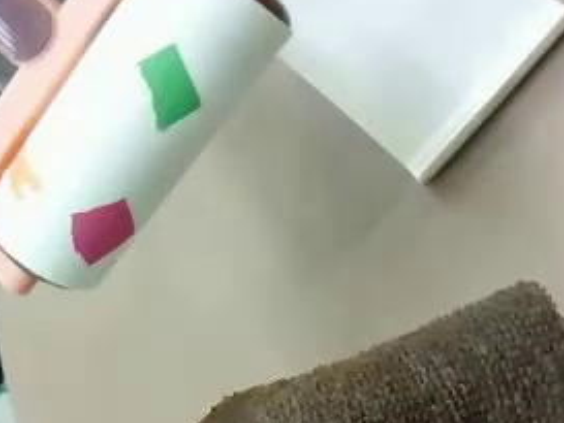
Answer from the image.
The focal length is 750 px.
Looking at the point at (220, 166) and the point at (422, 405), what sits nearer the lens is the point at (422, 405).
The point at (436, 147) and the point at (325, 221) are 7.5cm apart.
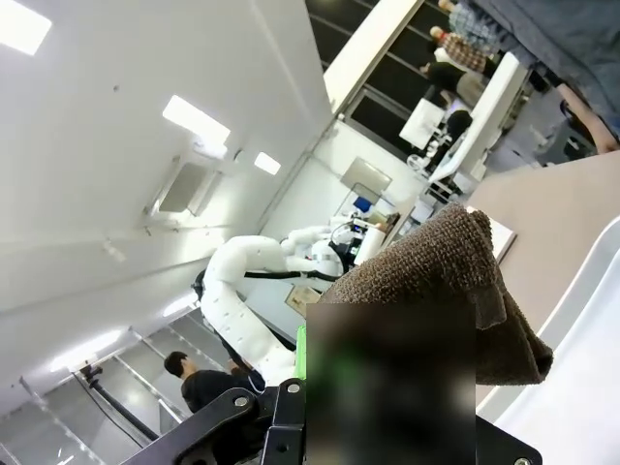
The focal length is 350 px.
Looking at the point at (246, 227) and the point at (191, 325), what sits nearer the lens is the point at (191, 325).
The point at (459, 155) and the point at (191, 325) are 412.8cm apart.
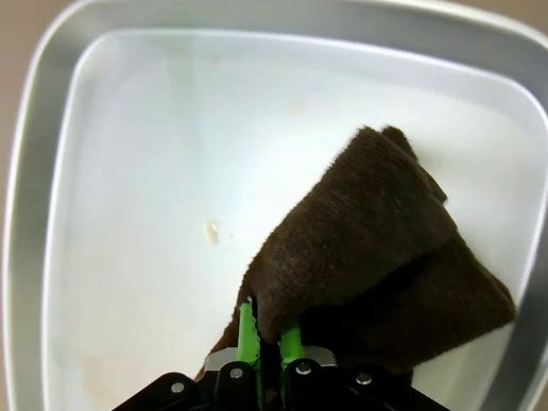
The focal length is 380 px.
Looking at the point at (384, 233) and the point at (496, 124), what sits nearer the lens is the point at (384, 233).
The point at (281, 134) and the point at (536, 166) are 11.8cm apart.
